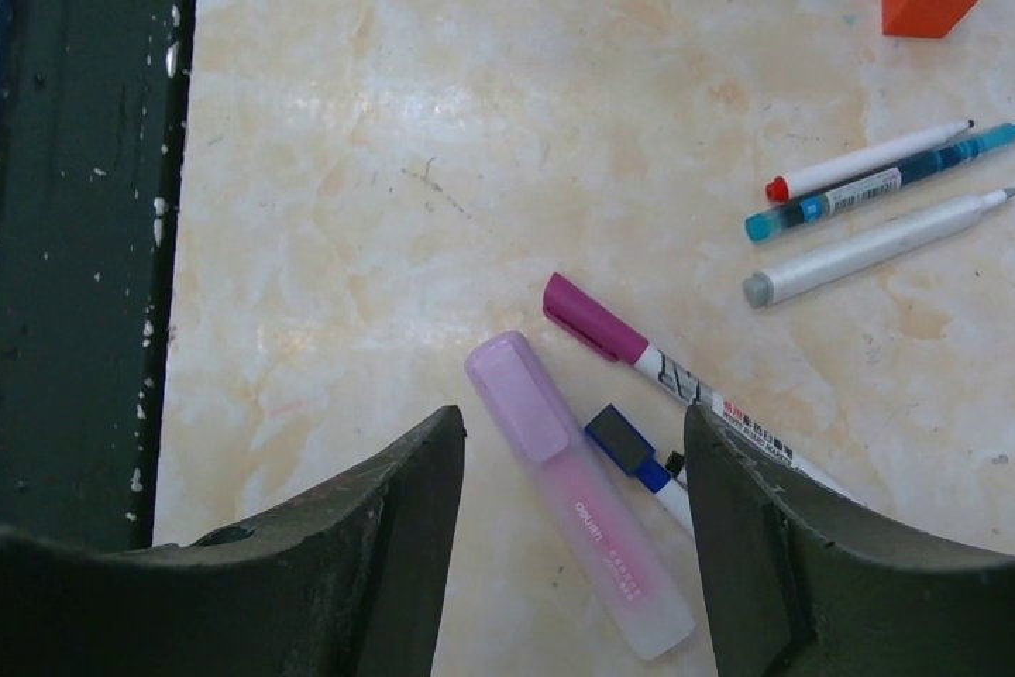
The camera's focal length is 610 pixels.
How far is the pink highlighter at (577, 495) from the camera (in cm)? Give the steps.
Actual size: about 2.2 cm
Edge pixels: (552, 511), (608, 477)
Size in pixels = sqrt((608 - 552)^2 + (511 - 477)^2) = 66 px
Depth = focal length * actual size / size in pixels = 610 * 2.2 / 66 = 20.3 cm
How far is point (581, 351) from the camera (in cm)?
22.2
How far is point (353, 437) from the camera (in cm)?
21.5
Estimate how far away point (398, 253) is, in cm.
22.5
